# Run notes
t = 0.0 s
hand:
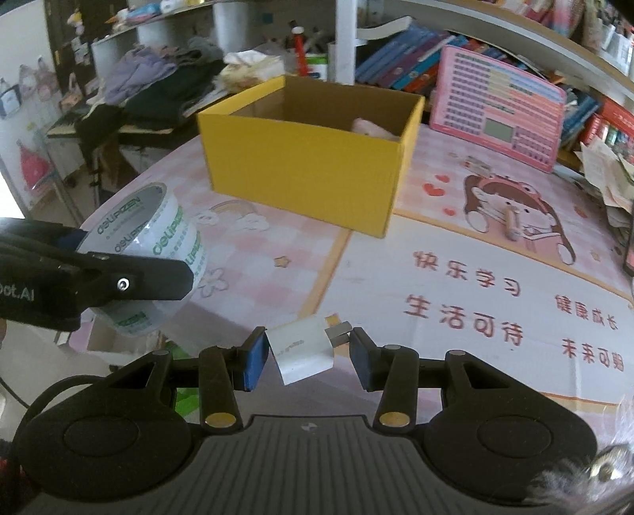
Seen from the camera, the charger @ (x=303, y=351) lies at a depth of 12.3 centimeters.
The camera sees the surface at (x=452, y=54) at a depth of 47.9 centimeters.
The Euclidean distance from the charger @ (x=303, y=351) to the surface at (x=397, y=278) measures 19.8 centimeters.
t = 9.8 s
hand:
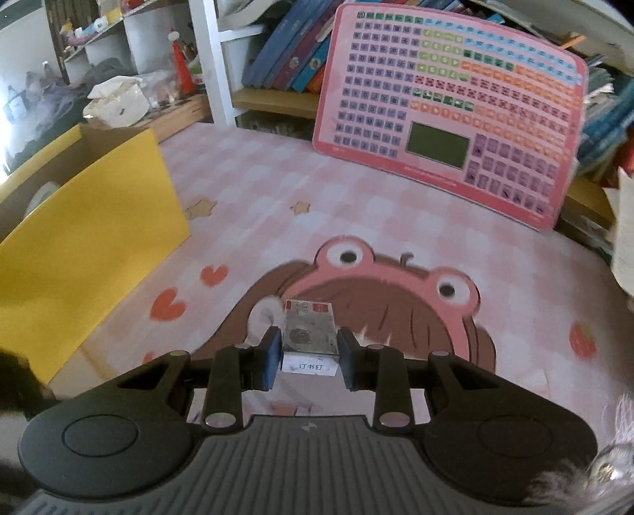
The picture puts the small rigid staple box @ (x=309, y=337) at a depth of 13.0 centimeters.
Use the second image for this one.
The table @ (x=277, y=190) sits 32.3 centimeters from the camera.
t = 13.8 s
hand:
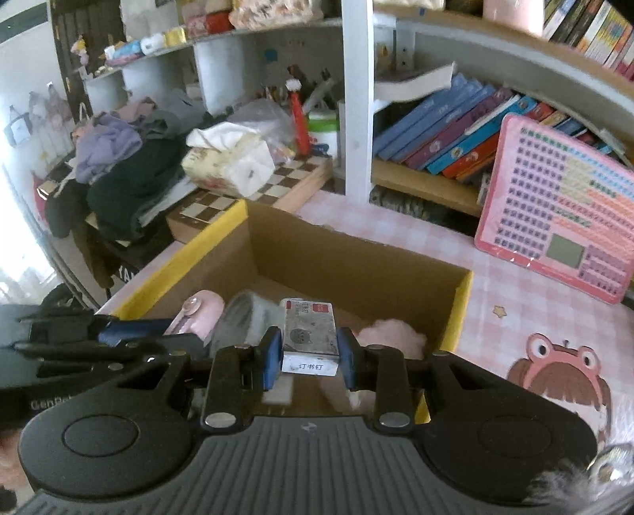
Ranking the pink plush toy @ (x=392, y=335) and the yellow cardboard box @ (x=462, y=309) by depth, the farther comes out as the pink plush toy.
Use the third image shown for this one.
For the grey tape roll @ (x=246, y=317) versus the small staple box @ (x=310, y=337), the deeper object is the grey tape roll.
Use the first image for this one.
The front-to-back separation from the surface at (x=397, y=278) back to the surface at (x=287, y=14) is 45.3 centimeters.
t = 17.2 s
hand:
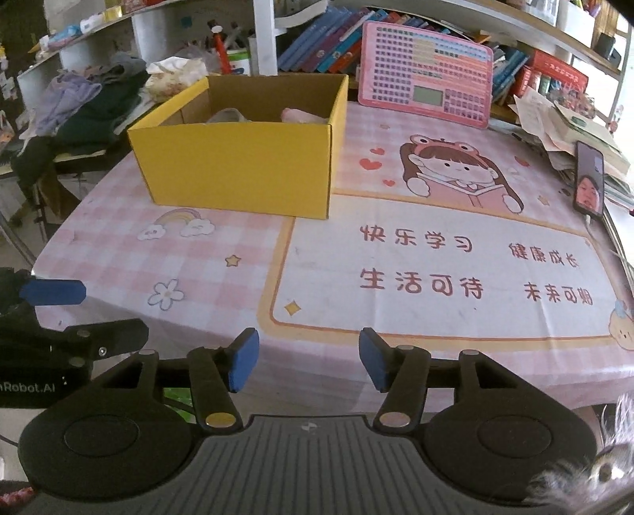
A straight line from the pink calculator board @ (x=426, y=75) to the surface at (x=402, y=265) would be 51.9 centimeters long.
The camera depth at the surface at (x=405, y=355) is 9.0 centimeters.
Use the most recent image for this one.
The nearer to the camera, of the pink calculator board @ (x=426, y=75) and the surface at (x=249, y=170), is the surface at (x=249, y=170).
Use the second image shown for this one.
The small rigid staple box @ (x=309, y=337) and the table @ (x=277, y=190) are 22.7 centimeters apart.
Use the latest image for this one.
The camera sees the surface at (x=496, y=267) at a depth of 29.6 centimeters.
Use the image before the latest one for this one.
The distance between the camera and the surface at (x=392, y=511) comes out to 3.2 centimeters.
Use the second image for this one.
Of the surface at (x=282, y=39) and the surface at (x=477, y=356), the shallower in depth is the surface at (x=477, y=356).
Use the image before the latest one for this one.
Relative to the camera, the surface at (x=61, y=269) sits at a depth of 80.3 centimeters.
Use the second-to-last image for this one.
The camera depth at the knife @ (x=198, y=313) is 18.6 centimeters.
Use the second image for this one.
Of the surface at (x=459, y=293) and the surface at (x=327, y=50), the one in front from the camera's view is the surface at (x=459, y=293).
